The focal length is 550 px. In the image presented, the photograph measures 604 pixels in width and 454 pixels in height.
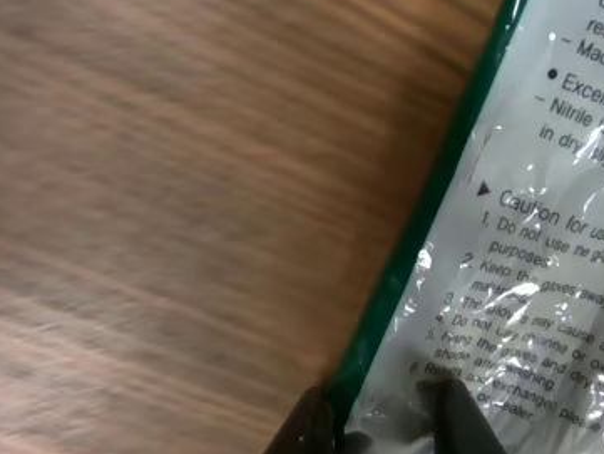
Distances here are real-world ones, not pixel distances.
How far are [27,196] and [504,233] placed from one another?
0.077 metres

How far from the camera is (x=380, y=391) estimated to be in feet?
0.302

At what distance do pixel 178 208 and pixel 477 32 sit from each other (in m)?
0.057

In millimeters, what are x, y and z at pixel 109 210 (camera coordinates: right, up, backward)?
(-31, 3, -95)

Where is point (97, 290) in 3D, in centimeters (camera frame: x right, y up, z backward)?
(-3.4, -1.1, -9.9)

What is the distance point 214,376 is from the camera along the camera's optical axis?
10.2 cm

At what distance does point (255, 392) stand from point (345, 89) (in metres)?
0.056

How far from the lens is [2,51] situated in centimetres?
9.0

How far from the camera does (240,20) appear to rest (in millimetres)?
87

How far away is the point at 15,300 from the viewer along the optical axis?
0.329 ft

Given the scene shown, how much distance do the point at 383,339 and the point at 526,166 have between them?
3.6cm

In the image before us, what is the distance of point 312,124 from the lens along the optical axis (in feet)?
0.293

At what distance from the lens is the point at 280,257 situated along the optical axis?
0.095 meters

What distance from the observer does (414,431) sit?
95 millimetres

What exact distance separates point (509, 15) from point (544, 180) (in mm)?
26

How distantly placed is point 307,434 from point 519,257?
0.041 meters

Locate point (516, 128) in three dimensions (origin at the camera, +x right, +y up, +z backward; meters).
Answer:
(0.032, 0.015, -0.077)

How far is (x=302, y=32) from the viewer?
0.283ft
